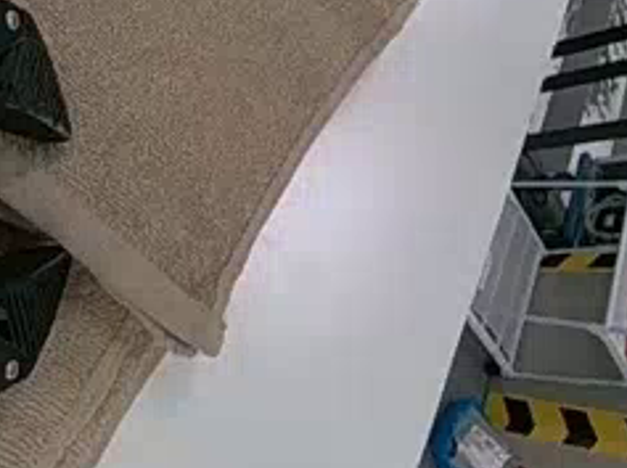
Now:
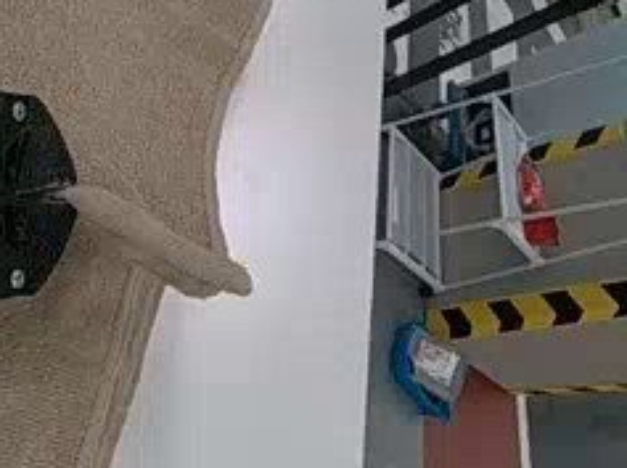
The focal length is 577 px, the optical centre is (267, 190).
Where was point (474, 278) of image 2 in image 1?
[552, 376]
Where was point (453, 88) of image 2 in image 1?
[586, 161]
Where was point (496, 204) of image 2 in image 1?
[601, 307]
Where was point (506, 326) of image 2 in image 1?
[574, 440]
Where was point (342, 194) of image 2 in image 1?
[420, 304]
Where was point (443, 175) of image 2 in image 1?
[547, 252]
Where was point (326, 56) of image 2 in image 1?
[450, 123]
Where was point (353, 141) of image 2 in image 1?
[454, 237]
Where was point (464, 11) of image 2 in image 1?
[623, 83]
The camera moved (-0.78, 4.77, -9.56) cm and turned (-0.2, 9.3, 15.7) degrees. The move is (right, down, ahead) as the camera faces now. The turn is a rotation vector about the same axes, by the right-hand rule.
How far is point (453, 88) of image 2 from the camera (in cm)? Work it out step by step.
Same point in image 1: (586, 161)
Lens distortion: small
Corrected for the turn = (586, 161) rotated by (0.2, -9.3, -15.7) degrees = (456, 94)
Shift in y = 94 - 88 = 6 px, too small to triangulate
Estimated depth ~ 276.0 cm
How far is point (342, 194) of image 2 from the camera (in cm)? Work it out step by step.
Same point in image 1: (420, 304)
Lens distortion: small
Corrected for the turn = (420, 304) rotated by (0.2, -9.3, -15.7) degrees = (348, 267)
Shift in y = 267 - 194 = 73 px
Pixels from centre = 267 - 190 = 77 px
Depth = (focal length * move down - pixels from centre * move ahead) / shift = (577 * 4.77 - 77 * (-9.56)) / 73 = (2752.29 - (-736.12)) / 73 = 3488.41 / 73 = 47.8 cm
